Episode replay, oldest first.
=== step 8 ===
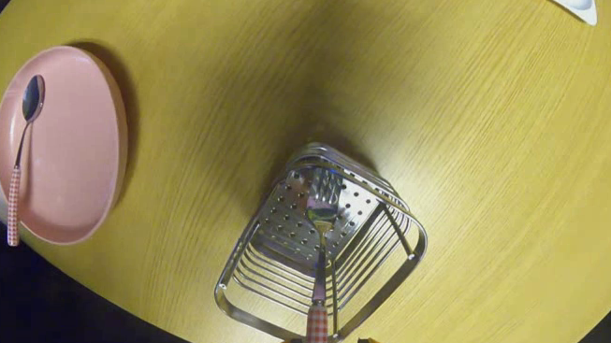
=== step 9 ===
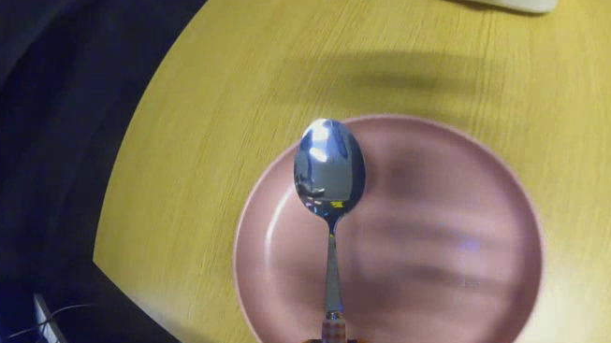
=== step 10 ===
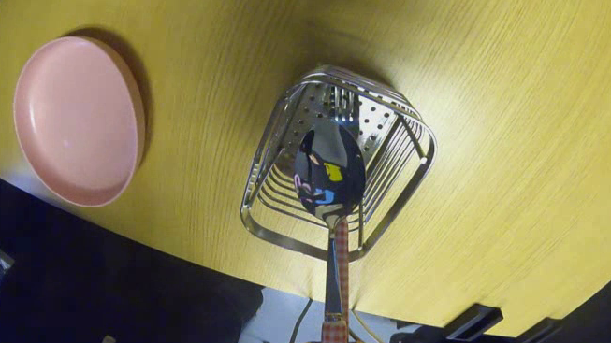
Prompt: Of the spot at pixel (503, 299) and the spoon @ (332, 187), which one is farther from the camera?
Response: the spot at pixel (503, 299)

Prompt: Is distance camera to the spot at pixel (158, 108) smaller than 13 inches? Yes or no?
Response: yes

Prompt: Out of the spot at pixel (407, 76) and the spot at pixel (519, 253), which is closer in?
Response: the spot at pixel (407, 76)

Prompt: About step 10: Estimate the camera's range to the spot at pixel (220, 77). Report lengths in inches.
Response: 9 inches

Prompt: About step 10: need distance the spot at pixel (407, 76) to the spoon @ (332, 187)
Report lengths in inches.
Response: 5 inches

